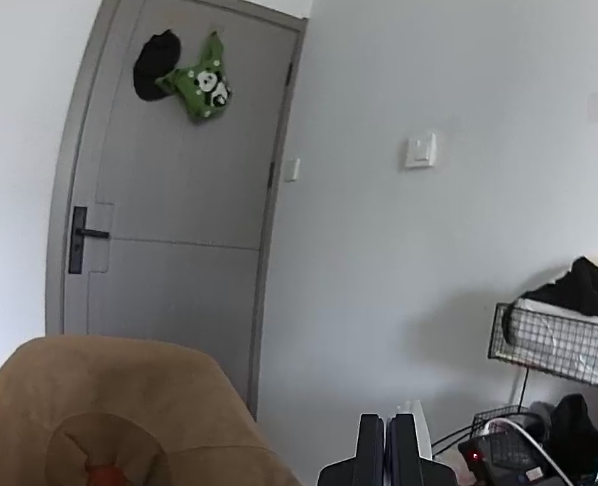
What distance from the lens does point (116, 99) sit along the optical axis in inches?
55.12

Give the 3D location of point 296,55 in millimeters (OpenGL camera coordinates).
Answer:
(-38, 779, -1710)

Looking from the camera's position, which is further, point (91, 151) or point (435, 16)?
point (91, 151)

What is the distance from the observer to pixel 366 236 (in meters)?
1.177

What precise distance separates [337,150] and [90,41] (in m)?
0.990

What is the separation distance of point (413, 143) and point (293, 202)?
619 millimetres

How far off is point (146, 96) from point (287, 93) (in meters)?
0.565

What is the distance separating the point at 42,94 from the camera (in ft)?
4.167

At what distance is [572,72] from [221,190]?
124.1cm

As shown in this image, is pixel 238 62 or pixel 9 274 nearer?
pixel 9 274

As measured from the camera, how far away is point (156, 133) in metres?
1.483

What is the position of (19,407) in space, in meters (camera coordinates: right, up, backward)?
(-0.425, -0.212, -0.517)

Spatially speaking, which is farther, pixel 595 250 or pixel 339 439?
pixel 339 439

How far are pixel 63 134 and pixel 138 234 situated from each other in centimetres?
45.7

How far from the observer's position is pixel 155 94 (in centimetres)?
145.4

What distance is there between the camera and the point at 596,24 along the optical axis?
2.049 feet

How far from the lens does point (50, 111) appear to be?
50.91 inches

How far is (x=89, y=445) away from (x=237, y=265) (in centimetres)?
115.7

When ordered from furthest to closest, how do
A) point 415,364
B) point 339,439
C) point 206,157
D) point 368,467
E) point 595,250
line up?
point 206,157 → point 339,439 → point 415,364 → point 595,250 → point 368,467

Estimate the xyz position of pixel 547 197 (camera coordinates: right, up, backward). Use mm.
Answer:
(445, 97, -703)

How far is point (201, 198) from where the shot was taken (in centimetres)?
158.6

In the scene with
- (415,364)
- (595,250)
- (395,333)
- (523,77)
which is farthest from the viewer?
(395,333)

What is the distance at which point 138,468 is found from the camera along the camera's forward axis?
21.21 inches
